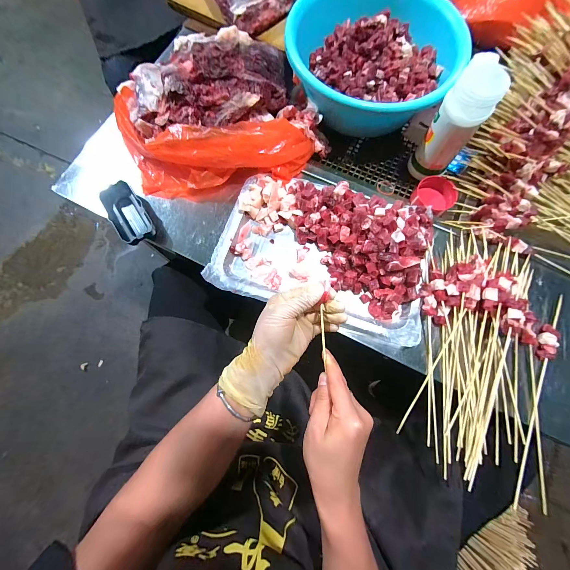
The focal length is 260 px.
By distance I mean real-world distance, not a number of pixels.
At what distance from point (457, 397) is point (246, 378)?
29.1 cm

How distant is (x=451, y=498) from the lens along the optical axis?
356 mm

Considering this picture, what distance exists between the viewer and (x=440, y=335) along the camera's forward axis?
1.227 feet

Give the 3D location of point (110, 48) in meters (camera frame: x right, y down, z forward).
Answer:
(-0.425, -0.578, 0.626)

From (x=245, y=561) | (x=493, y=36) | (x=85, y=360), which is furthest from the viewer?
(x=85, y=360)

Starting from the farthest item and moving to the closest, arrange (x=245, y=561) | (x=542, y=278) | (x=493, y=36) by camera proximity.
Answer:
(x=493, y=36), (x=542, y=278), (x=245, y=561)

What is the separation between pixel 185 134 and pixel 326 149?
9.61 inches

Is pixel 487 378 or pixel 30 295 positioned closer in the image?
pixel 487 378

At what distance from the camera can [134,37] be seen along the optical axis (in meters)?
0.615

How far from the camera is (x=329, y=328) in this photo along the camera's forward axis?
298 millimetres

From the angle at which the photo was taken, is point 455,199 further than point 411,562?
Yes

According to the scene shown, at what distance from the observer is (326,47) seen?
0.483 metres

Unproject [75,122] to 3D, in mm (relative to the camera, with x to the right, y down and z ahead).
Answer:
(-1000, -775, 1227)

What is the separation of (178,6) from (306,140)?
44.8 centimetres

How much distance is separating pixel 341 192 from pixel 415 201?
14.4 centimetres

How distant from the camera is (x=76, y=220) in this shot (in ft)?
3.303

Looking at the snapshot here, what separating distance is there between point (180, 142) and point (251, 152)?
104mm

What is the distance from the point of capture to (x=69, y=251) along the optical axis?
1.021 meters

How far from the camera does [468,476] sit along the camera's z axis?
0.327m

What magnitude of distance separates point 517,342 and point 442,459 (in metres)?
0.195

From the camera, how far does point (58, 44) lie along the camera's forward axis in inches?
50.82

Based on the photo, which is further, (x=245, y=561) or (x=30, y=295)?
(x=30, y=295)

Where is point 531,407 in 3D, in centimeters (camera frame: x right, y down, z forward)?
(33.7, 16.7, 35.1)
